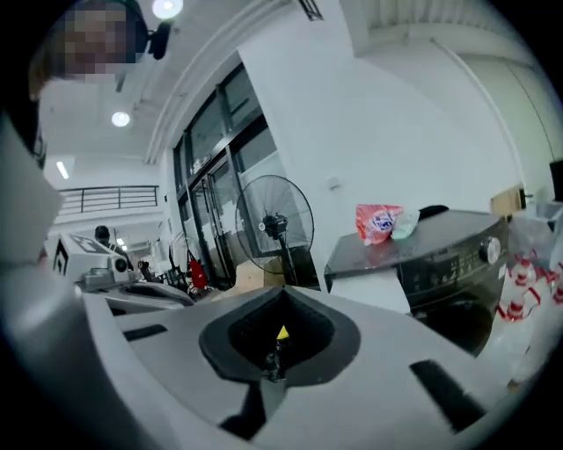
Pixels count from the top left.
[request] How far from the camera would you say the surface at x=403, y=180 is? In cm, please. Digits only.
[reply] 76.8
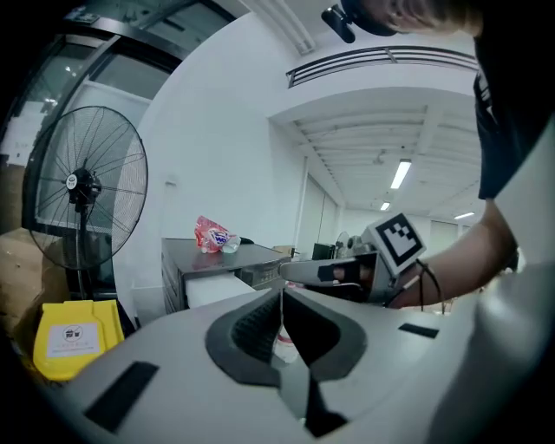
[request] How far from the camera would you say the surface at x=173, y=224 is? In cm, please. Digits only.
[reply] 86.1
